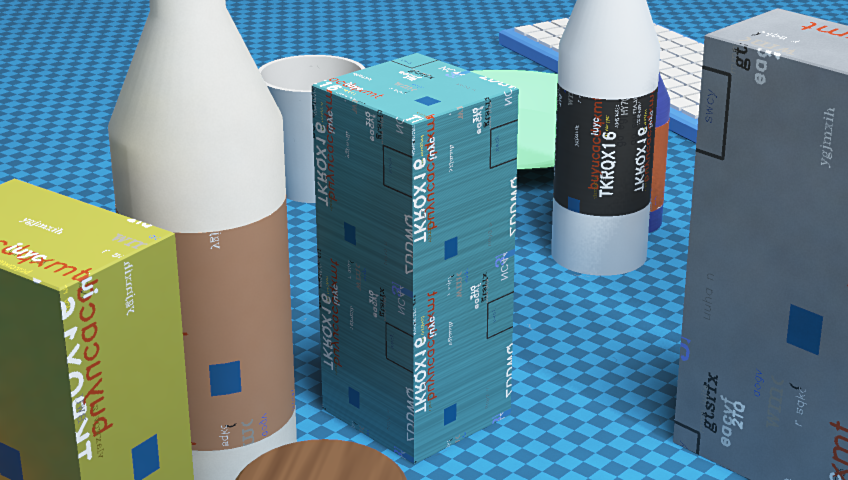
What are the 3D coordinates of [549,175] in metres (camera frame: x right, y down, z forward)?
(0.088, -0.045, 1.106)

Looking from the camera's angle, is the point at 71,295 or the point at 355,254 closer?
the point at 71,295

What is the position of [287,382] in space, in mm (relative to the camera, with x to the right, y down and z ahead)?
(-64, 66, 733)

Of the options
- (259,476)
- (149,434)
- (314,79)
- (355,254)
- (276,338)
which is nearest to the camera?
(259,476)

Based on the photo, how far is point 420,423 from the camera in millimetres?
771

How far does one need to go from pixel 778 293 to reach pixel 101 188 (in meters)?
0.54

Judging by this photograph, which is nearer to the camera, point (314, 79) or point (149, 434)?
point (149, 434)

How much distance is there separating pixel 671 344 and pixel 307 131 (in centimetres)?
29.2

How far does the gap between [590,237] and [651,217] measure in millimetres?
77

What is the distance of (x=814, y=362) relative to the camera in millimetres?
714

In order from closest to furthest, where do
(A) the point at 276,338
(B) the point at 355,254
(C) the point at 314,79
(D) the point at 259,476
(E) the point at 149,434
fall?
1. (D) the point at 259,476
2. (E) the point at 149,434
3. (A) the point at 276,338
4. (B) the point at 355,254
5. (C) the point at 314,79

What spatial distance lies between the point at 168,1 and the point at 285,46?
0.72 metres

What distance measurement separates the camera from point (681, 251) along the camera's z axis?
3.267ft

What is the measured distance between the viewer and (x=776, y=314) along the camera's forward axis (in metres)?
0.72

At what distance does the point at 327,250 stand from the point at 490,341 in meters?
0.09

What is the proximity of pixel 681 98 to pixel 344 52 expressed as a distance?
1.016 ft

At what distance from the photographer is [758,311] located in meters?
0.73

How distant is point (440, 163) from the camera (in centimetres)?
72.1

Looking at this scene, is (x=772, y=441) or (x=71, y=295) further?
(x=772, y=441)

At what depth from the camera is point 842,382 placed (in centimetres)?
70.6

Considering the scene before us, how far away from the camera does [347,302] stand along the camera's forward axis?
30.65 inches

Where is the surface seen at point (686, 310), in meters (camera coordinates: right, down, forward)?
(0.127, 0.034, 0.761)

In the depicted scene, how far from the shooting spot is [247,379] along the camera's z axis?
708 mm
